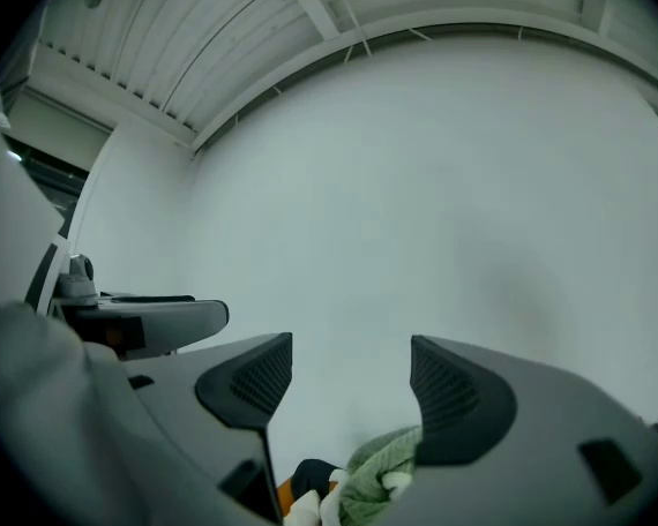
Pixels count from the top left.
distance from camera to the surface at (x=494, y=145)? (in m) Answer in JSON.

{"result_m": 0.382}

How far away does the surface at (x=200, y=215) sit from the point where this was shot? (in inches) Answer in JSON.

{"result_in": 53.7}

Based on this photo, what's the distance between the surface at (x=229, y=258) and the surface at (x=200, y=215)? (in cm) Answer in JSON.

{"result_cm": 77.0}

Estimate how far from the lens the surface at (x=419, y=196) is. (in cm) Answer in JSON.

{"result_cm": 51.9}

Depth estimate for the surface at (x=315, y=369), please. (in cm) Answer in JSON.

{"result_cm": 61.6}

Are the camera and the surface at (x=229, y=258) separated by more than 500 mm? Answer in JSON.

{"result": true}

